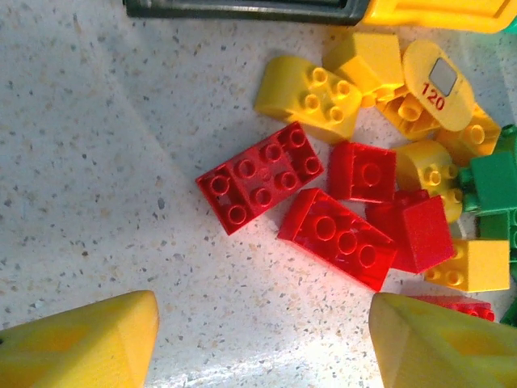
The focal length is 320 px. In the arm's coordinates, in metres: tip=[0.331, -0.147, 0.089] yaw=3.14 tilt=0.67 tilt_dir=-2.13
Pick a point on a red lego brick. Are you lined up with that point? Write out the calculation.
Red lego brick: pixel (243, 187)
Going straight down, the gripper lands at: (206, 269)
Gap right in the picture ~ 0.014 m
Gap up in the picture ~ 0.042 m
Picture right, in the arm's axes = (cos(yaw), sin(yaw)) = (cos(3.14), sin(3.14)) = (-1.000, 0.002)
Picture up, in the arm's axes = (-sin(yaw), cos(yaw)) = (-0.002, -1.000)
Move = gap right * picture right + gap up * picture up = 0.014 * (-1.000, 0.002) + 0.042 * (-0.002, -1.000) = (-0.014, -0.042) m
New position = tip + move = (0.331, -0.147) + (-0.014, -0.042) = (0.317, -0.189) m
Length of the move = sqrt((-0.014)**2 + (-0.042)**2) = 0.044 m
Lined up (within 0.02 m)? 0.044 >= 0.02, so no
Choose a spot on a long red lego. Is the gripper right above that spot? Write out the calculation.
Long red lego: pixel (471, 306)
Going straight down, the gripper lands at: (206, 269)
Gap right in the picture ~ 0.174 m
Gap up in the picture ~ -0.032 m
Picture right, in the arm's axes = (cos(yaw), sin(yaw)) = (cos(3.14), sin(3.14)) = (-1.000, 0.002)
Picture up, in the arm's axes = (-sin(yaw), cos(yaw)) = (-0.002, -1.000)
Move = gap right * picture right + gap up * picture up = 0.174 * (-1.000, 0.002) + (-0.032) * (-0.002, -1.000) = (-0.174, 0.032) m
New position = tip + move = (0.331, -0.147) + (-0.174, 0.032) = (0.157, -0.115) m
Length of the move = sqrt((-0.174)**2 + 0.032**2) = 0.177 m
Lined up (within 0.02 m)? 0.177 >= 0.02, so no
